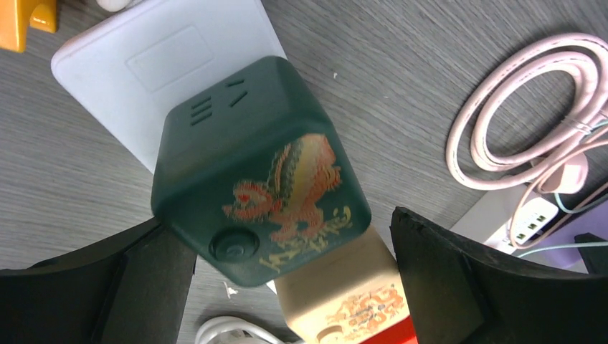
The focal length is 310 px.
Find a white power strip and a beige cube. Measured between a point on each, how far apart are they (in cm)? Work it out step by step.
White power strip: at (484, 221), depth ~ 26.3 cm
Beige cube: at (340, 294), depth ~ 13.2 cm
Difference in the image plane ~ 13.9 cm
Depth difference = 26.3 - 13.2 = 13.1 cm
Distance = sqrt(difference in the image plane**2 + depth difference**2) = sqrt(13.9**2 + 13.1**2) = 19.1 cm
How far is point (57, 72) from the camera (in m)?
0.107
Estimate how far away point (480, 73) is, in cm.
19.3
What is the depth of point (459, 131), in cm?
20.9
